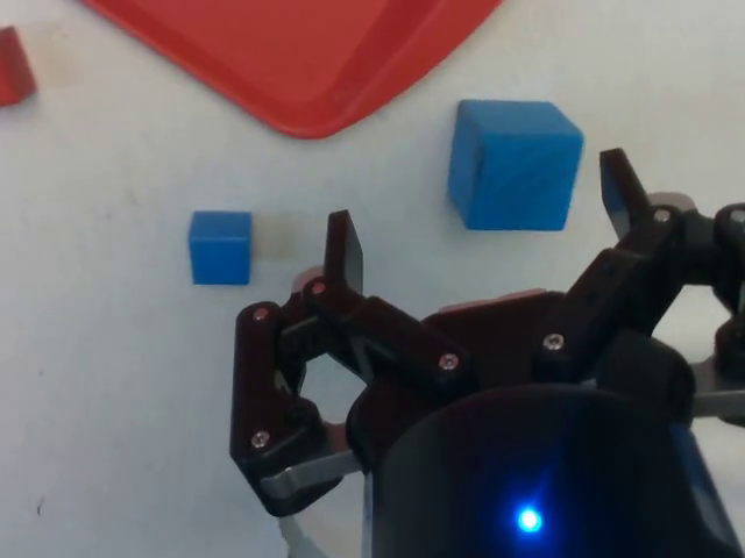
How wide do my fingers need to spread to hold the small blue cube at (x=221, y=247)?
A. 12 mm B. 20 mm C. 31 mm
C
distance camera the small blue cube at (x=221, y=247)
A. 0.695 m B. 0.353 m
B
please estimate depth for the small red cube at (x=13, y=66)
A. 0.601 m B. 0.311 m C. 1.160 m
B
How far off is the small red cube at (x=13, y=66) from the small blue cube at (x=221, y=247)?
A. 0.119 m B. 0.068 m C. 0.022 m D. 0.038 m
A
